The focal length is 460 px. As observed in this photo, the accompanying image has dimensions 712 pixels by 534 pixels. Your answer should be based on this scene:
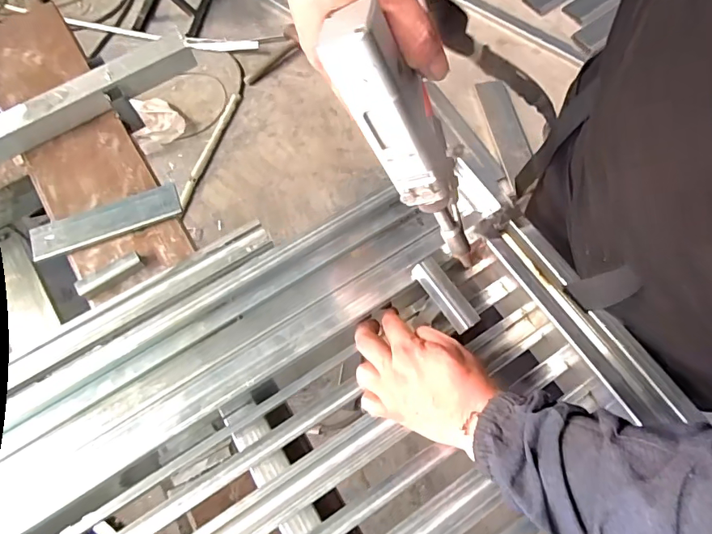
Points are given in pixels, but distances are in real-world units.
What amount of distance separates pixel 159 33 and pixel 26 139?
1297 millimetres

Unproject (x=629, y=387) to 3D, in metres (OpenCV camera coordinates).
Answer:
(0.270, 0.119, 0.458)

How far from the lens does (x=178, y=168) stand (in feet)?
4.896

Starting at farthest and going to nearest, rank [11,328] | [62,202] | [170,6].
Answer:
[170,6] → [11,328] → [62,202]

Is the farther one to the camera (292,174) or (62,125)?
(292,174)

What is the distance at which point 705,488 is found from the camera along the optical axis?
0.260m

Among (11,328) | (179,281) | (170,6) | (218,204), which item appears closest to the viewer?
(179,281)

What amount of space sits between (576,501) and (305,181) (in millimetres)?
1250

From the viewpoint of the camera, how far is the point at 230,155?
1.485 metres

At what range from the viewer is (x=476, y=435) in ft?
1.276

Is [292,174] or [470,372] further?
[292,174]

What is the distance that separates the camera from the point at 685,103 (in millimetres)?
224

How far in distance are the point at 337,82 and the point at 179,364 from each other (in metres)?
0.359

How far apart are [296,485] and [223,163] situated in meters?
1.198

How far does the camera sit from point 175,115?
1.512 meters

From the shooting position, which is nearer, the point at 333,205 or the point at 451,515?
the point at 451,515

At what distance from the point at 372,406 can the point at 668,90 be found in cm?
36.1

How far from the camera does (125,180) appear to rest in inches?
26.04

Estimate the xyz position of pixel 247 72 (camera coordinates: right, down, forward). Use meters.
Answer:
(-0.378, -0.677, 1.616)

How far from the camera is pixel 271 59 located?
5.358ft

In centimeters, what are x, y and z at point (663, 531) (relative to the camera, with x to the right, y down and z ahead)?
(17.4, 15.0, 26.3)

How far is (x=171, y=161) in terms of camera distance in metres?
1.490

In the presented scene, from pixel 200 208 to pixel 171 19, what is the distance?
2.718 ft
